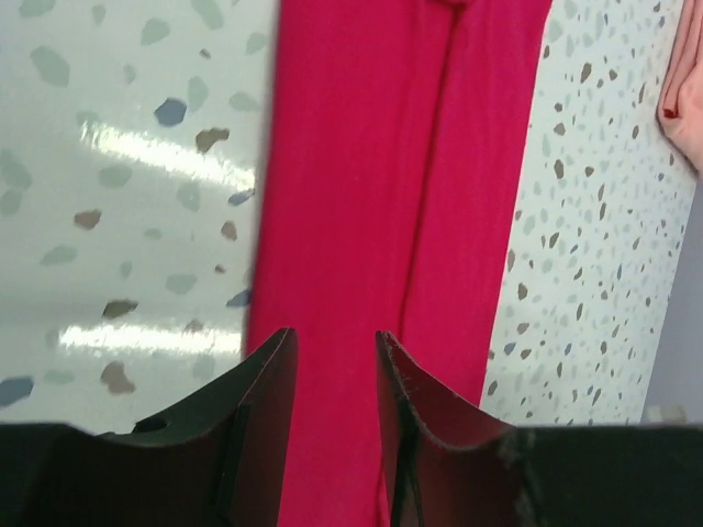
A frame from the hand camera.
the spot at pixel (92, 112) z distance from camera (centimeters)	18.8
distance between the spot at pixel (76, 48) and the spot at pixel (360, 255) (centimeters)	18.1
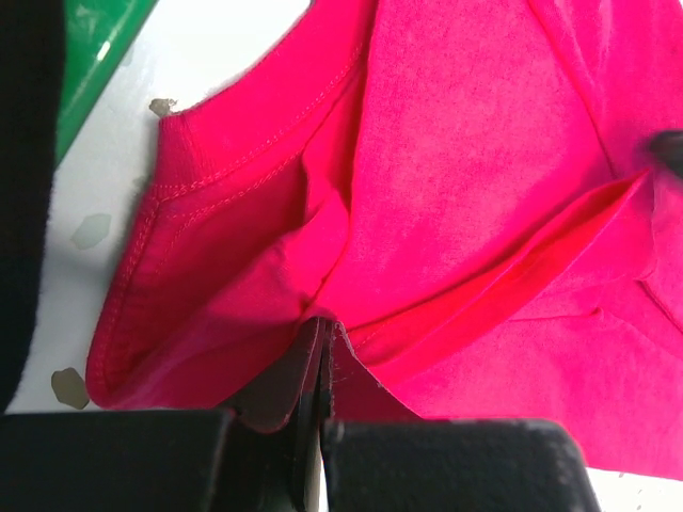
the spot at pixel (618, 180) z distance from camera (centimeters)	20.6
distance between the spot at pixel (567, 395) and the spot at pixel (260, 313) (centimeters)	20.4
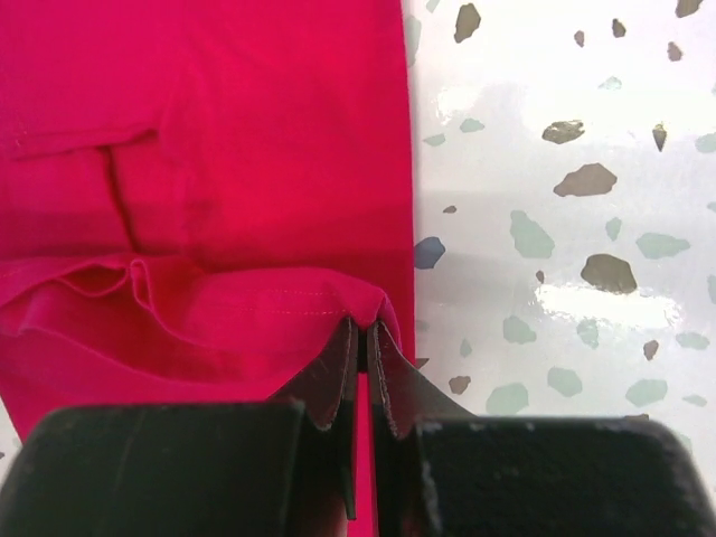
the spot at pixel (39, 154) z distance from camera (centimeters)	21.0
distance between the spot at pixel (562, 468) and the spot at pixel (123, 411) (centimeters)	3.3
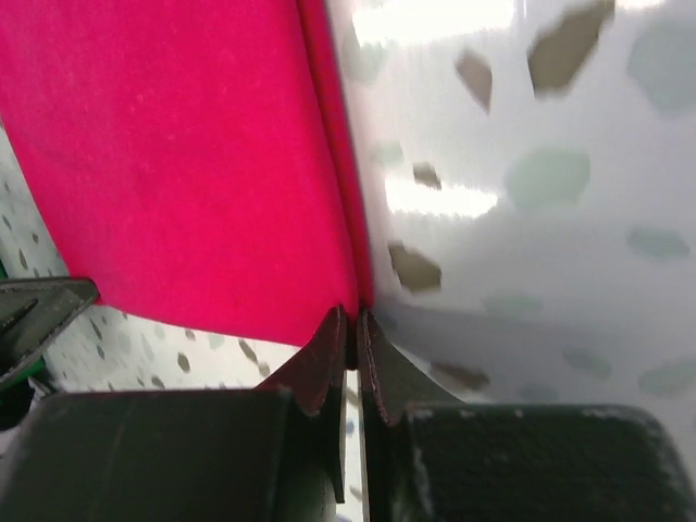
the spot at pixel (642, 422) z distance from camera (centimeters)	3.2
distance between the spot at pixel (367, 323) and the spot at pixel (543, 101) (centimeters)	7.3
